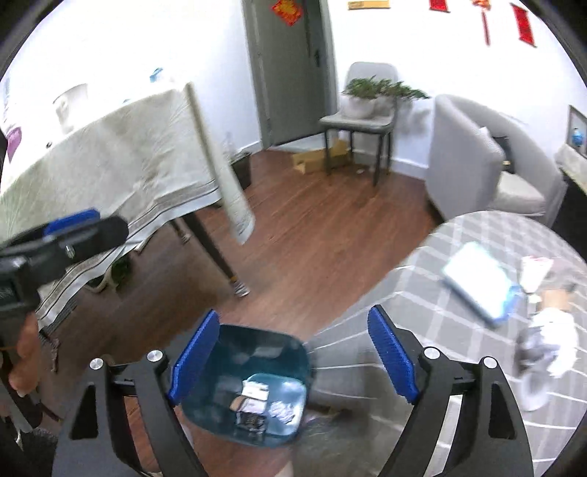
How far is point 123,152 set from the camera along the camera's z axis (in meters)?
0.306

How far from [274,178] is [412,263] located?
1.504 m

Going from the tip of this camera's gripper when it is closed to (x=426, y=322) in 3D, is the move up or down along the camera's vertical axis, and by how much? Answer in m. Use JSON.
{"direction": "down", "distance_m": 0.021}

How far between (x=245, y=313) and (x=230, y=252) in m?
0.352

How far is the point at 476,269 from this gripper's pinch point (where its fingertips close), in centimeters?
18.3

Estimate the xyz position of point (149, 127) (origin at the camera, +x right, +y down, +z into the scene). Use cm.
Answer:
(-27.9, -23.3, 32.5)

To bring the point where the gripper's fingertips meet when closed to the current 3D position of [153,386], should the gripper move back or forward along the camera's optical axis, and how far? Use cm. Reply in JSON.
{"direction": "back", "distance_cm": 7.5}

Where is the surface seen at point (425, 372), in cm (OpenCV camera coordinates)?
(4.8, 4.6, 6.3)

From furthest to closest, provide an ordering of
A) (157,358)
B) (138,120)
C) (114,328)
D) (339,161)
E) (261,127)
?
(261,127)
(339,161)
(114,328)
(138,120)
(157,358)

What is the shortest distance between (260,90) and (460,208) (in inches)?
79.54

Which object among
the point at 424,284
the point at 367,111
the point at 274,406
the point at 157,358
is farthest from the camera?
the point at 367,111

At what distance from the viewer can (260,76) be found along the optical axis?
67.38 inches

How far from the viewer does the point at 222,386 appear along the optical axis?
0.501m

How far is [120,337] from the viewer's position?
27.31 inches

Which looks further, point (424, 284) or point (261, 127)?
point (261, 127)

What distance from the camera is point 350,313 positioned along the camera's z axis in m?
0.268

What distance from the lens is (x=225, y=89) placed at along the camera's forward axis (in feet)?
5.062

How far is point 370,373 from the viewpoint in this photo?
140 mm

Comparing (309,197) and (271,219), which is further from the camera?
(309,197)

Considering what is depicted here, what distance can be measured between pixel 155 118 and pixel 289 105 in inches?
85.82

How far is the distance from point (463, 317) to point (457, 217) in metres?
0.152

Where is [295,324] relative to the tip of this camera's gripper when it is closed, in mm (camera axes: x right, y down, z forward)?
(5, 220, 593)

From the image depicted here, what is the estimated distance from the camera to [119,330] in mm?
717

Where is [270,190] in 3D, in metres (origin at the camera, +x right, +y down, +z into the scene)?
(-0.147, -0.377, 1.446)

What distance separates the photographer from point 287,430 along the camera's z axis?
453 mm

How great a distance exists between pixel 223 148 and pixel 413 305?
147.4 cm

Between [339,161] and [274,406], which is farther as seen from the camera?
[339,161]
